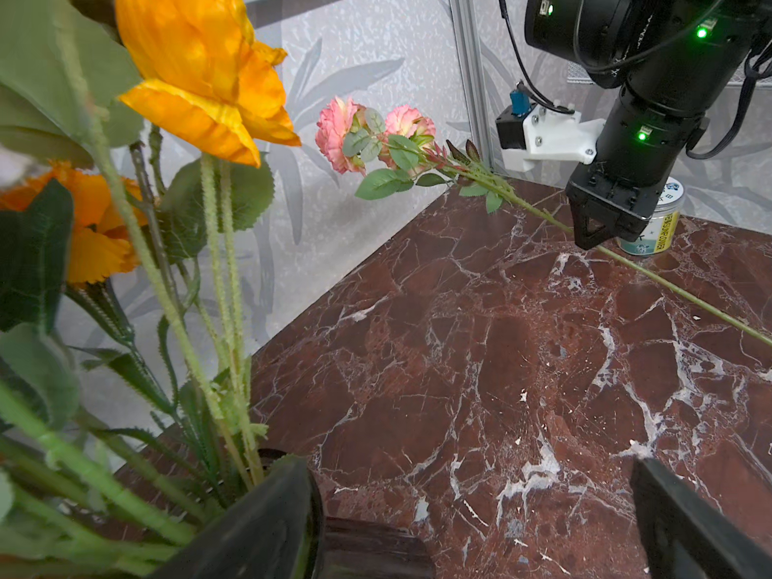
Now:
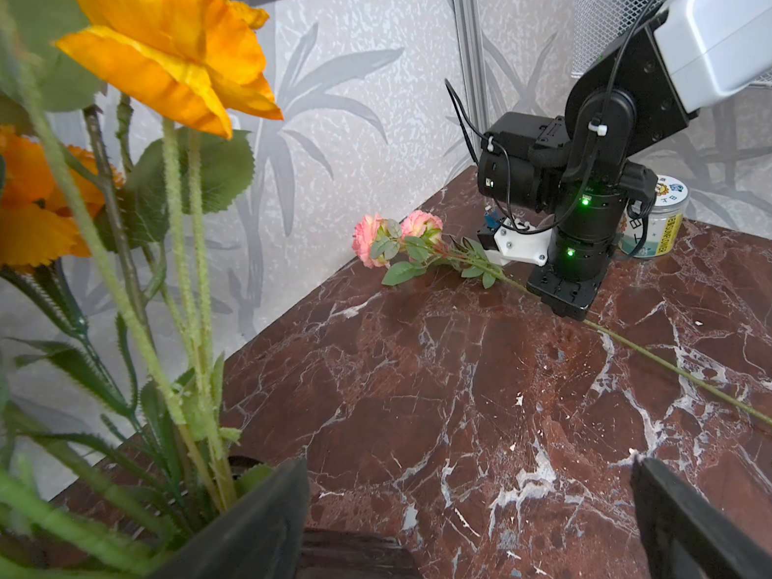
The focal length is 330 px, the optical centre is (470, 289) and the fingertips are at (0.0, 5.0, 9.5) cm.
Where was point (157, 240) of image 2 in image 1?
[192, 256]
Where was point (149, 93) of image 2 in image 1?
[193, 134]
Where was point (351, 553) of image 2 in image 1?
[368, 540]
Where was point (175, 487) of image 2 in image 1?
[213, 476]
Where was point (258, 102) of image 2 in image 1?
[280, 132]
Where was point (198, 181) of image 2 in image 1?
[229, 203]
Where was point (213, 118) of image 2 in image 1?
[245, 151]
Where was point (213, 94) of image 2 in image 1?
[243, 129]
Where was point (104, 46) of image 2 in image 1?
[159, 98]
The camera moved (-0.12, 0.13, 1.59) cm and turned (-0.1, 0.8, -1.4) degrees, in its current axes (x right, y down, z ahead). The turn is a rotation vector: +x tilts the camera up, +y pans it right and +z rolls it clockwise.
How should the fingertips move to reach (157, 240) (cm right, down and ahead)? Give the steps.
Same point in image 1: (192, 256)
Lens distortion: small
With the camera's turn undone = (192, 256) rotated by (0.1, -0.8, 1.4) degrees = (185, 248)
Parallax in x = 185 − 157 = 28 px
Pixels from centre = 185 − 470 = -285 px
Depth = (focal length × move right − pixels from centre × move ahead) / parallax = (330 × (-0.12) − (-285) × 1.59) / 28 = (-39.6 − (-453.15)) / 28 = 413.55 / 28 = 14.8 cm
Right of the camera = (x − centre x) × depth / focal length = (157 − 470) × 14.8 / 330 = -14.0 cm
Down from the camera = (y − centre y) × depth / focal length = (240 − 289) × 14.8 / 330 = -2.2 cm
From the fingertips = (right, down, depth) − fingertips = (-14.0, -2.2, 14.8) − (0.0, 5.0, 9.5) = (-14.0, -7.2, 5.3) cm
Is that point where the fingertips would close? no
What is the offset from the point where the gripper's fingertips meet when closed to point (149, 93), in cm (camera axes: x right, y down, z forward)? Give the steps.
Same point in image 1: (193, 134)
Lens distortion: small
With the camera's turn undone = (193, 134) rotated by (0.1, -0.8, 1.4) degrees = (189, 125)
Parallax in x = 189 − 149 = 40 px
Pixels from centre = 189 − 470 = -281 px
Depth = (focal length × move right − pixels from centre × move ahead) / parallax = (330 × (-0.12) − (-281) × 1.59) / 40 = (-39.6 − (-446.79)) / 40 = 407.19 / 40 = 10.2 cm
Right of the camera ≈ -9.9 cm
Down from the camera ≈ -5.7 cm
From the fingertips = (right, down, depth) − fingertips = (-9.9, -5.7, 10.2) − (0.0, 5.0, 9.5) = (-9.9, -10.7, 0.7) cm
Is that point where the fingertips would close? no
